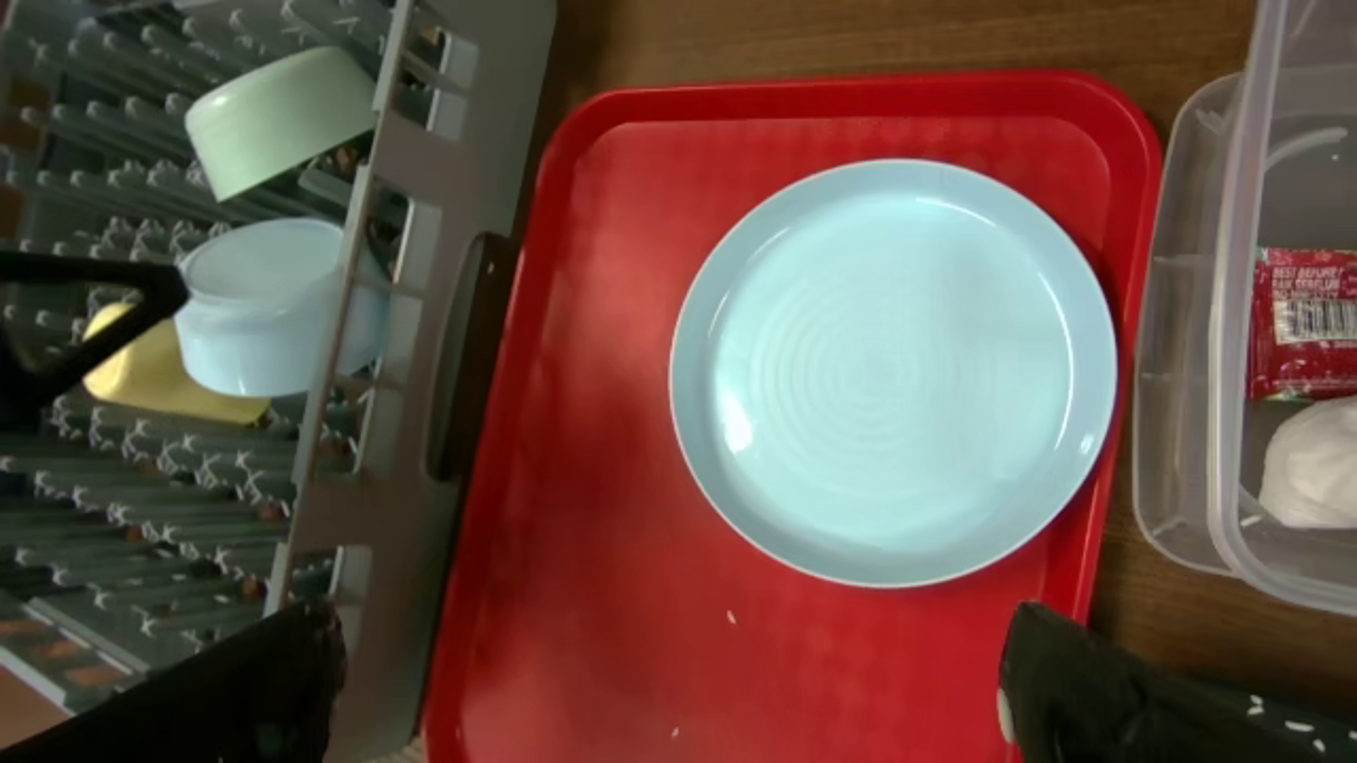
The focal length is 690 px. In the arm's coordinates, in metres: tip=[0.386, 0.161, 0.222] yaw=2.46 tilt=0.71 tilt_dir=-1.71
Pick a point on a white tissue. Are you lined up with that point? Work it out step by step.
White tissue: at (1307, 497)
Where the gripper would land if it went straight down: (884, 540)
Gap right in the image ≈ 0.135 m
Gap up in the image ≈ 0.019 m
Image right, in the arm's axes = (cos(yaw), sin(yaw)) = (cos(2.46), sin(2.46)) = (-0.777, 0.630)
Image up, in the arm's axes = (-sin(yaw), cos(yaw)) = (-0.630, -0.777)
Move = gap right · image right + gap up · image up = 0.135 · (-0.777, 0.630) + 0.019 · (-0.630, -0.777) = (-0.117, 0.070) m
Goal = tip + move = (0.386, 0.161) + (-0.117, 0.070) = (0.269, 0.231) m
Length of the move = √((-0.117)² + 0.070²) = 0.136 m
Lined up (within 0.02 m)? 0.136 ≥ 0.02, so no
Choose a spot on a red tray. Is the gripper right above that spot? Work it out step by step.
Red tray: at (643, 645)
Where the gripper would land if it went straight down: (884, 540)
Gap right in the image ≈ -0.119 m
Gap up in the image ≈ -0.055 m
Image right, in the arm's axes = (cos(yaw), sin(yaw)) = (cos(2.46), sin(2.46)) = (-0.777, 0.630)
Image up, in the arm's axes = (-sin(yaw), cos(yaw)) = (-0.630, -0.777)
Move = gap right · image right + gap up · image up = -0.119 · (-0.777, 0.630) + (-0.055) · (-0.630, -0.777) = (0.127, -0.032) m
Goal = tip + move = (0.386, 0.161) + (0.127, -0.032) = (0.513, 0.129) m
Length of the move = √(0.127² + (-0.032)²) = 0.131 m
Lined up (within 0.02 m)? 0.131 ≥ 0.02, so no
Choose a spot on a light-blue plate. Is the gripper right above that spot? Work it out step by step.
Light-blue plate: at (893, 363)
Where the gripper would land if it went straight down: (884, 540)
Gap right in the image ≈ 0.007 m
Gap up in the image ≈ 0.078 m
Image right, in the arm's axes = (cos(yaw), sin(yaw)) = (cos(2.46), sin(2.46)) = (-0.777, 0.630)
Image up, in the arm's axes = (-sin(yaw), cos(yaw)) = (-0.630, -0.777)
Move = gap right · image right + gap up · image up = 0.007 · (-0.777, 0.630) + 0.078 · (-0.630, -0.777) = (-0.055, -0.056) m
Goal = tip + move = (0.386, 0.161) + (-0.055, -0.056) = (0.331, 0.105) m
Length of the move = √((-0.055)² + (-0.056)²) = 0.078 m
Lined up (within 0.02 m)? 0.078 ≥ 0.02, so no
